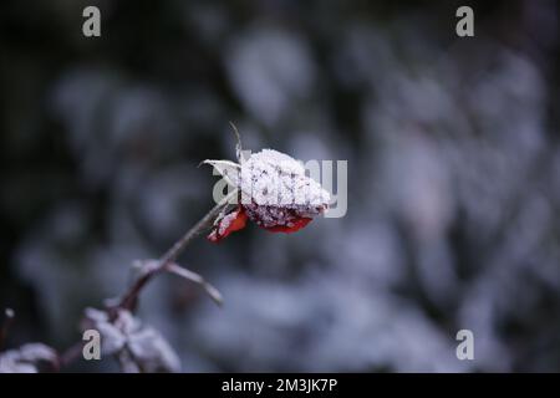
Operator: the depth at the twig near 171,259?
Robot: 43.4 centimetres
